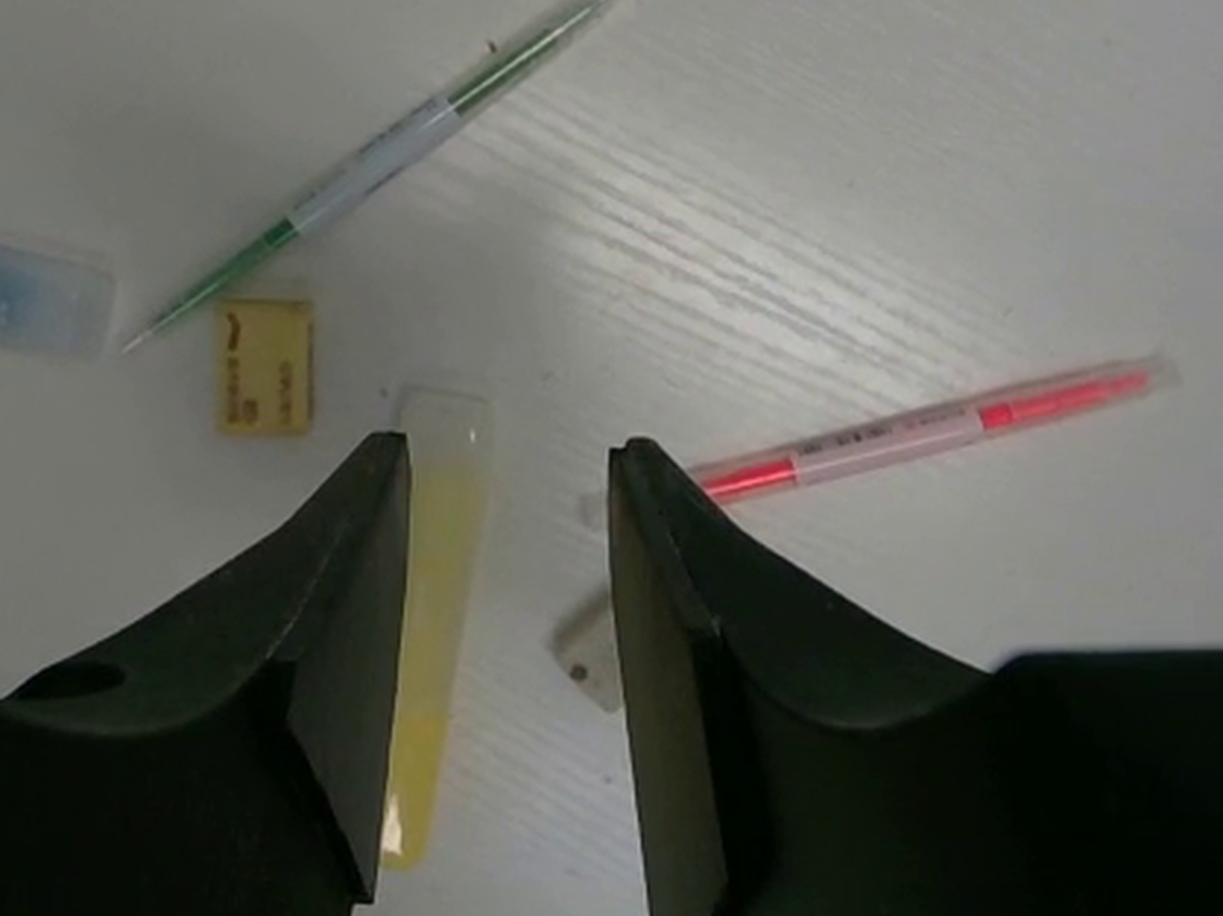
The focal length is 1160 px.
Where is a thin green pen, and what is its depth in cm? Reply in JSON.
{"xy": [443, 115], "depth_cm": 28.3}
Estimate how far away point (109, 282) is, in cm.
28.7
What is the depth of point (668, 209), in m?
0.288
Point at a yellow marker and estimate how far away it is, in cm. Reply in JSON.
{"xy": [443, 422], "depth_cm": 28.9}
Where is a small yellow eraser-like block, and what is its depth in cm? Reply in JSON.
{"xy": [261, 340], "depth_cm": 27.7}
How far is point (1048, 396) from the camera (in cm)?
29.1
